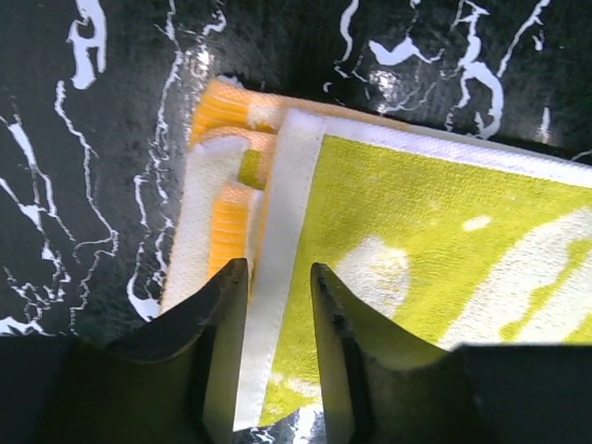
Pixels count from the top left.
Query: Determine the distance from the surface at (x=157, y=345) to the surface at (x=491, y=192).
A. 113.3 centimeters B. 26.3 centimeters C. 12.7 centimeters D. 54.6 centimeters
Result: C. 12.7 centimeters
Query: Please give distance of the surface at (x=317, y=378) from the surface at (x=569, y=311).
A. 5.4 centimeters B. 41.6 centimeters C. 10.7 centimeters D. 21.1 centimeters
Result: C. 10.7 centimeters
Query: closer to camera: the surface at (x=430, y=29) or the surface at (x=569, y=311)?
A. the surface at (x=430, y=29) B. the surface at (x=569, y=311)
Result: A. the surface at (x=430, y=29)
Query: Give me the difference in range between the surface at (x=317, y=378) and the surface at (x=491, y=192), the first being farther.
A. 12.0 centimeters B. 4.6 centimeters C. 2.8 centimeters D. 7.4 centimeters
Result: C. 2.8 centimeters
